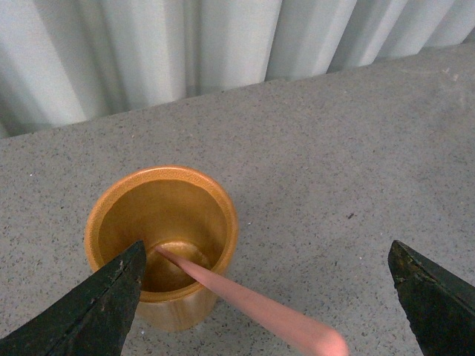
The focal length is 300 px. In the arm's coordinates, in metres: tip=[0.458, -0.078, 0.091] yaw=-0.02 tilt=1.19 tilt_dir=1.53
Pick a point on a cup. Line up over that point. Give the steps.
Cup: pixel (171, 207)
Where the gripper would land: (231, 344)
Gap right in the picture ≈ -0.050 m
Gap up in the picture ≈ 0.072 m
Picture right, in the arm's axes = (cos(yaw), sin(yaw)) = (cos(-0.02), sin(-0.02)) = (1.000, -0.020)
Picture up, in the arm's axes = (-sin(yaw), cos(yaw)) = (0.020, 1.000)
Move = gap right × picture right + gap up × picture up = -0.050 × (1.000, -0.020) + 0.072 × (0.020, 1.000) = (-0.049, 0.073) m
New position = tip + move = (0.458, -0.078) + (-0.049, 0.073) = (0.409, -0.005) m
Length of the move = √((-0.049)² + 0.073²) = 0.088 m
Lined up before the move (within 0.02 m)? 0.088 ≥ 0.02, so no
